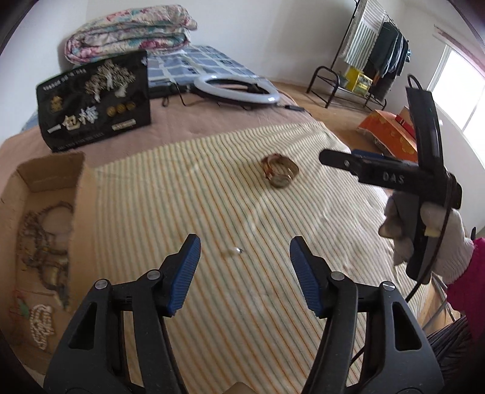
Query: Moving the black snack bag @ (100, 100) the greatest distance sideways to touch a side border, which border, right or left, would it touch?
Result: right
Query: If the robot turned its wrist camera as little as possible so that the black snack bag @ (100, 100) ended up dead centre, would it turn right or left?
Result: left
